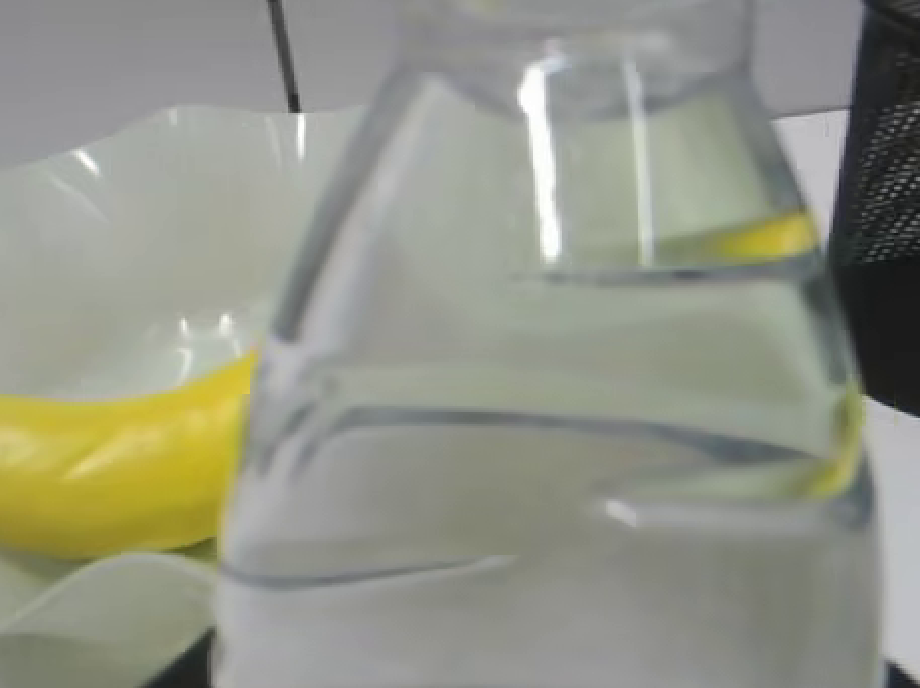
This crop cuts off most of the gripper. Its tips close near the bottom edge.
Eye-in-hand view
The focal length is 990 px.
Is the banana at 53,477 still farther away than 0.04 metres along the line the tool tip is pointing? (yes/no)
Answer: yes
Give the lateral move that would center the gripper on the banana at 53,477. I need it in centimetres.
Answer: 9.8 to the left
